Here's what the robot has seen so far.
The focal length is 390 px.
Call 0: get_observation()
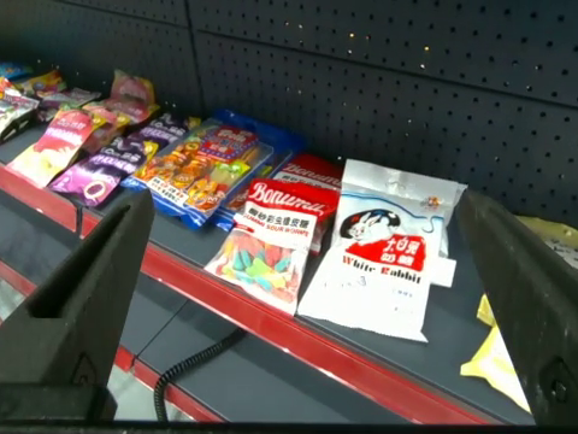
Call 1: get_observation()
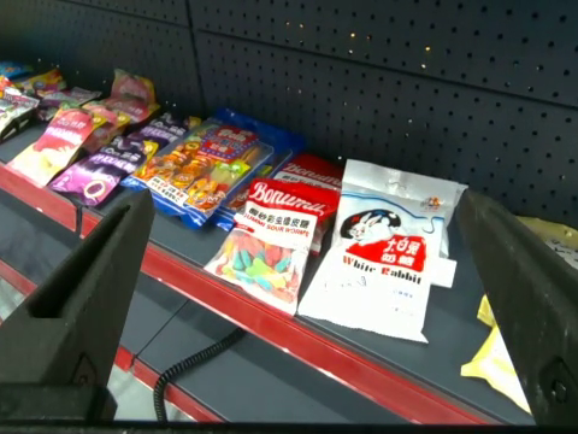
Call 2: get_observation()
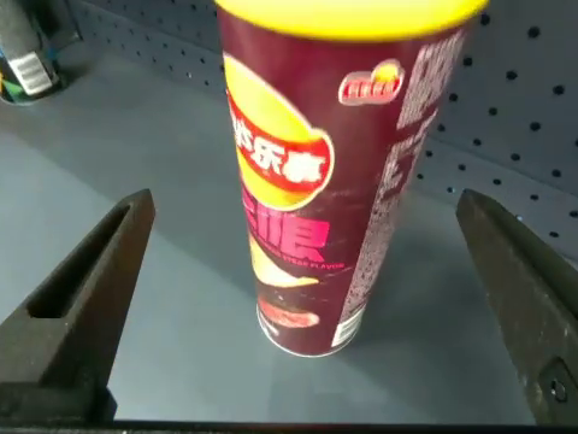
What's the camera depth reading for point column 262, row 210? Approx. 0.135m.
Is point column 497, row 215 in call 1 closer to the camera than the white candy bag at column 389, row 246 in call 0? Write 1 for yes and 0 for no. 1
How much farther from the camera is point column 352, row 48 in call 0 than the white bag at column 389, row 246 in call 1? 0.074m.
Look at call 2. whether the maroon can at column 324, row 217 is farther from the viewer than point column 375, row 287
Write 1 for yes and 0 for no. 0
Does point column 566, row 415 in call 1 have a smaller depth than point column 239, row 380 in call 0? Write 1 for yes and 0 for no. 1
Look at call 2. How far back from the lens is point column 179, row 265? Approx. 0.270m.
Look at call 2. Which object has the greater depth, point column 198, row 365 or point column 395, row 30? Point column 198, row 365.
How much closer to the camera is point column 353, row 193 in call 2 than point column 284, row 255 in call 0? 0.352m.
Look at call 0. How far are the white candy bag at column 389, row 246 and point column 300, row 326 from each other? Approx. 0.135m.
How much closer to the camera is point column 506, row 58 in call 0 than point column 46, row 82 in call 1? 0.411m.
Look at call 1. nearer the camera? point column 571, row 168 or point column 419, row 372 Point column 419, row 372.
